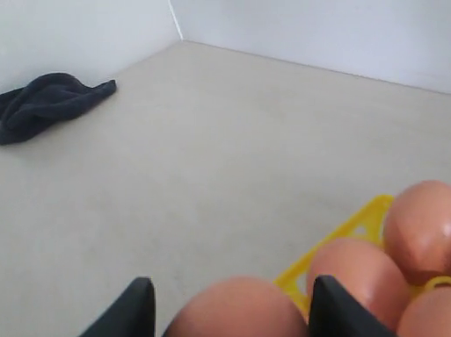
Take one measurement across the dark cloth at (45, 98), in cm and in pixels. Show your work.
Actual size: about 8.0 cm
Endpoints: (37, 78), (56, 123)
Apparent size = sqrt((56 - 37)^2 + (123 - 78)^2) = 49 px
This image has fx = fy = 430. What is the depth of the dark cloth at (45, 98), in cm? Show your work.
Distance from the camera = focal length * actual size / apparent size = 430 * 8.0 / 49 = 70.2 cm
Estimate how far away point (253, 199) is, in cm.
37.1
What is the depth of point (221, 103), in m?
0.554
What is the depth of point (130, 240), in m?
0.379
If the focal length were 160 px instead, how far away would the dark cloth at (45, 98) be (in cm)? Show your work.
Distance from the camera = focal length * actual size / apparent size = 160 * 8.0 / 49 = 26.1 cm
